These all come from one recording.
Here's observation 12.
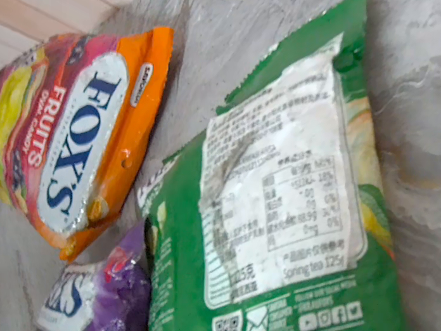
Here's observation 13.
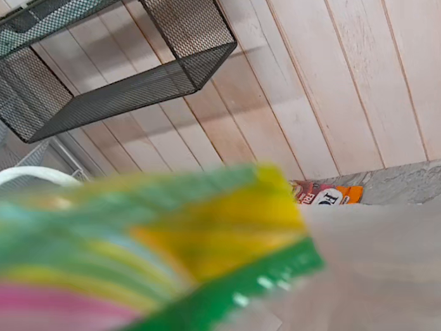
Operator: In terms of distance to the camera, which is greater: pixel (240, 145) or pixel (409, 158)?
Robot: Pixel (240, 145)
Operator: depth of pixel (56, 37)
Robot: 77.5 centimetres
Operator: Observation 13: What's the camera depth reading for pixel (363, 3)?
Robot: 51.1 centimetres
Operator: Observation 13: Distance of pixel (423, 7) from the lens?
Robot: 47.7 centimetres
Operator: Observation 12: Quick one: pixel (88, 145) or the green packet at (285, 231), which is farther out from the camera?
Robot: Pixel (88, 145)
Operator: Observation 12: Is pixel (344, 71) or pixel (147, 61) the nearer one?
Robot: Pixel (344, 71)
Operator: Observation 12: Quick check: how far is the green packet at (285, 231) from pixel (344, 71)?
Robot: 4.8 centimetres
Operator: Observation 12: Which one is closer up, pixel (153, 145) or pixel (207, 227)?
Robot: Pixel (207, 227)
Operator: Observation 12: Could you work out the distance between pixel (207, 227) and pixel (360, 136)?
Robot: 5.8 centimetres
